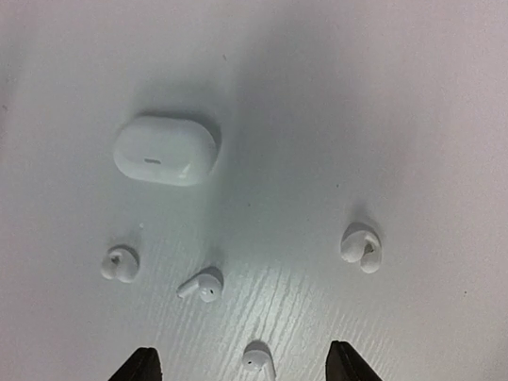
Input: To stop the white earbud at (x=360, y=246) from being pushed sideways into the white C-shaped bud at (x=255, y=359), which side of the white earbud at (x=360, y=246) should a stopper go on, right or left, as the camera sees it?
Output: Left.
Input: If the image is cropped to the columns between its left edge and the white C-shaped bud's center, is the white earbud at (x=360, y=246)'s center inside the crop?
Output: No.
